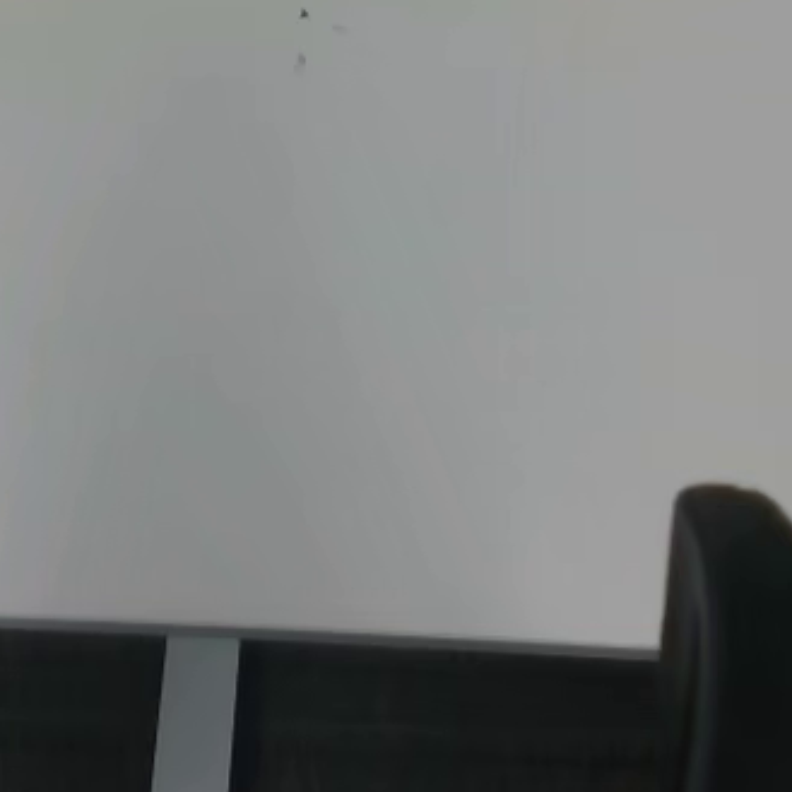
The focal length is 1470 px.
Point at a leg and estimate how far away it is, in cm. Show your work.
Location: (193, 720)
Opposite edges: (158, 724), (232, 730)
Apparent size = sqrt((232 - 158)**2 + (730 - 724)**2) = 74 px
Actual size ~ 6.4 cm
Distance from the camera = focal length * actual size / apparent size = 1470 * 6.4 / 74 = 127.1 cm
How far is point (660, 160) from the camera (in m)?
0.538
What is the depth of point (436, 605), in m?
0.467
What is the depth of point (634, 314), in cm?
51.1
